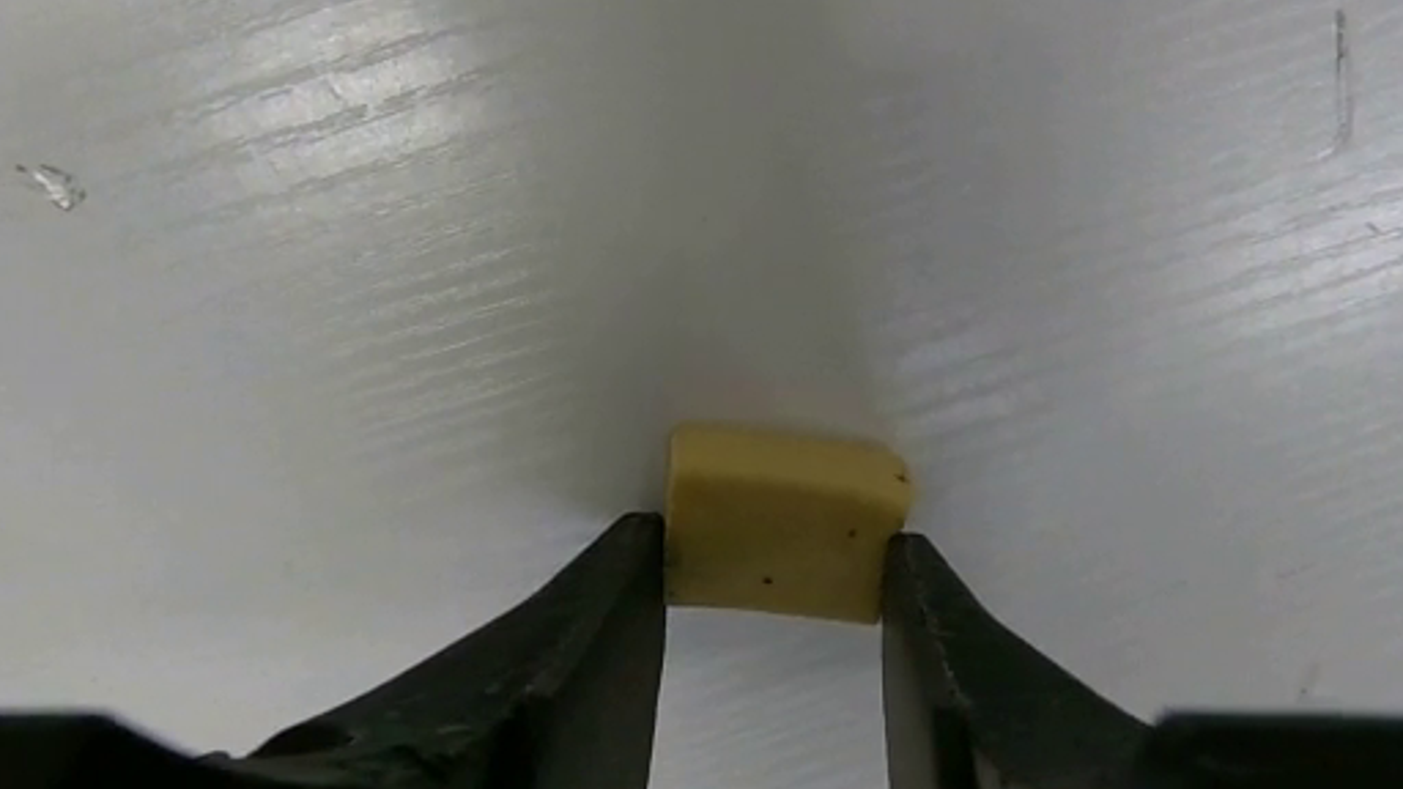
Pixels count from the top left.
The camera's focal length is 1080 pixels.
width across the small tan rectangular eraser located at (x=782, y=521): 30 millimeters
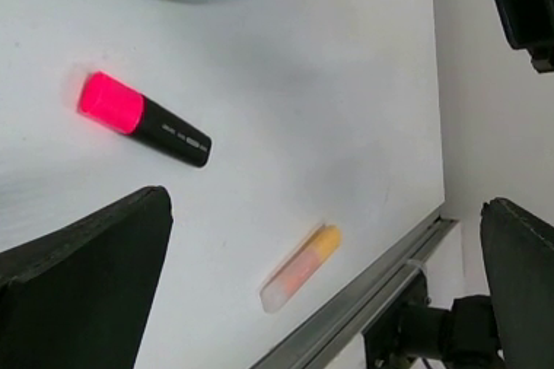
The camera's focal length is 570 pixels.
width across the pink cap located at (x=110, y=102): 24 millimeters
